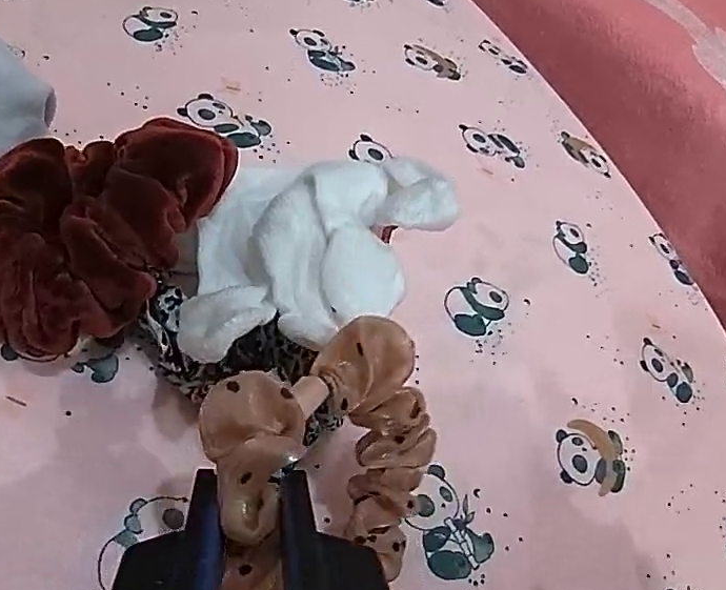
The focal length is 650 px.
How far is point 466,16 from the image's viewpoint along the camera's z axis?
415mm

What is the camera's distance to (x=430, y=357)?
212 millimetres

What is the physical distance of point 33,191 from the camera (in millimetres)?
152

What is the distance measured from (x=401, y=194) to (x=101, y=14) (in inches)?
7.07

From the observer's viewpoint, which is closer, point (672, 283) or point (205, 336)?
point (205, 336)

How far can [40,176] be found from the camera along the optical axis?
0.507 feet

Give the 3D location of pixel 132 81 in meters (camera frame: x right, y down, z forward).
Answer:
(-0.089, -0.086, 0.235)

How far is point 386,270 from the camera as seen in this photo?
0.16 m

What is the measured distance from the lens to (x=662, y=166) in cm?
47.9

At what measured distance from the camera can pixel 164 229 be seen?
15.1cm

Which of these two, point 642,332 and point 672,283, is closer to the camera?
point 642,332

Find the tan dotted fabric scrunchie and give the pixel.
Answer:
(326,436)

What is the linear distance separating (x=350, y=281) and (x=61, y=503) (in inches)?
3.53

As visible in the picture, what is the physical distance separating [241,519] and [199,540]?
2.0 cm

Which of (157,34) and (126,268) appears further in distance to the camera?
(157,34)

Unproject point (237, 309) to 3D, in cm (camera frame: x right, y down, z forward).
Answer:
(-2.8, 0.3, 14.4)

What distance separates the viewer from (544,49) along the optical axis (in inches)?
19.60

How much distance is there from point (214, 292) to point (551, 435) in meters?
0.13
